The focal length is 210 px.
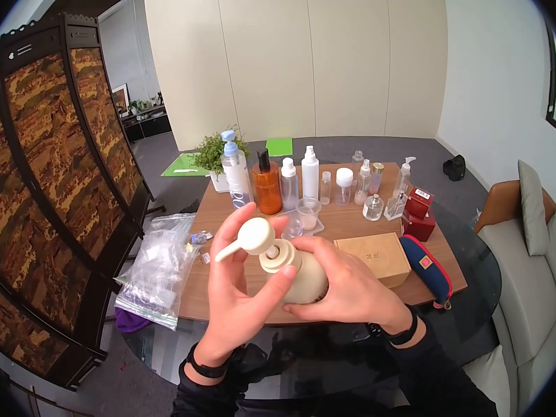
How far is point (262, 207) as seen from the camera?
0.61 m

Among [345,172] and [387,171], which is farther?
[387,171]

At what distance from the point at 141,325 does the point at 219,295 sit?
1.289ft

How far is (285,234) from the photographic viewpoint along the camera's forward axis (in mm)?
554

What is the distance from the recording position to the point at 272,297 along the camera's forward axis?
163 mm

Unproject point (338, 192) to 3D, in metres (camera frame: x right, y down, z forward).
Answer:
(0.176, -0.046, 0.609)

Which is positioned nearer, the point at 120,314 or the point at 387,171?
the point at 120,314

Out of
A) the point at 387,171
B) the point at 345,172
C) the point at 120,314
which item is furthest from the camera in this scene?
the point at 387,171

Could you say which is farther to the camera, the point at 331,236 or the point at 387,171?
the point at 387,171

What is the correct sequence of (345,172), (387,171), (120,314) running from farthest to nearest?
(387,171)
(345,172)
(120,314)

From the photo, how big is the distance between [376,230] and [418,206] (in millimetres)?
132

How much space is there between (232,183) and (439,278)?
564 millimetres

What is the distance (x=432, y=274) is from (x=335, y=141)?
209.1 centimetres

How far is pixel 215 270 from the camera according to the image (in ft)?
0.57

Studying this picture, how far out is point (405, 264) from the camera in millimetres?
378

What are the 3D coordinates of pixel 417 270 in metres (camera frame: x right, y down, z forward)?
(0.312, 0.140, 0.388)

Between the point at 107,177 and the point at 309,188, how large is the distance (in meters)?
1.29

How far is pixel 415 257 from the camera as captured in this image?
0.40m

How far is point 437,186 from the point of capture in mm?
1527

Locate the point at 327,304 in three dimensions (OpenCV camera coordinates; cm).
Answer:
(5.3, 10.3, 20.9)

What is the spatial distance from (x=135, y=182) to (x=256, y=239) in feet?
5.61

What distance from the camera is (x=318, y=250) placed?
0.687 ft

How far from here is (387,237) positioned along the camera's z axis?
1.437ft
